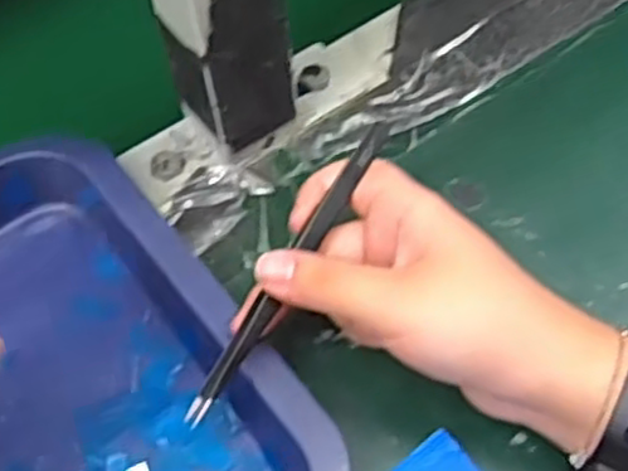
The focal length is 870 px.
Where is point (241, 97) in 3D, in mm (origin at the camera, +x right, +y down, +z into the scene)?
(-31, -58, 370)

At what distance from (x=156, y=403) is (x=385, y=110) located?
17.6cm

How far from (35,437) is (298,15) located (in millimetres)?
483

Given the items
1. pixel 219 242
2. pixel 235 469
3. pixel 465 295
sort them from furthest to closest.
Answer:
pixel 219 242, pixel 235 469, pixel 465 295

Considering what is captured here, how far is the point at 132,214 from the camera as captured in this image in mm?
360

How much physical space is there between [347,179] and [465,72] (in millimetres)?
133

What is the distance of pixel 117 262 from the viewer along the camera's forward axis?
0.38 m

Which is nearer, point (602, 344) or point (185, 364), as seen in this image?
point (602, 344)

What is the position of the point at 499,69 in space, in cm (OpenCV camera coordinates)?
(9.2, -8.2, 43.2)

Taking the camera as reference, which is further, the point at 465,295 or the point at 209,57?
the point at 209,57

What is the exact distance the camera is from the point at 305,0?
728 millimetres

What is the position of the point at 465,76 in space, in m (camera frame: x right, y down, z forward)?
(0.074, -0.078, 0.429)

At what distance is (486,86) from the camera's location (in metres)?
0.43

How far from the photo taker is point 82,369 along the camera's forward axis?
35.7 cm

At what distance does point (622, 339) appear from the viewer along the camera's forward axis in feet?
0.94

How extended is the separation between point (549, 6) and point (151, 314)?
259mm

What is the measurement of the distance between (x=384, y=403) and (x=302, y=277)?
0.08 meters

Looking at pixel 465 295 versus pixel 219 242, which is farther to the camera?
pixel 219 242

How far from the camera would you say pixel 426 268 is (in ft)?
0.97

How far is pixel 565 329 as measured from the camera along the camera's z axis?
28.4 cm

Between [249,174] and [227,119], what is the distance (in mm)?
31

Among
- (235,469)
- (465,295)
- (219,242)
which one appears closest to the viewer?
(465,295)

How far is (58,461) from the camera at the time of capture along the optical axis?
1.105ft
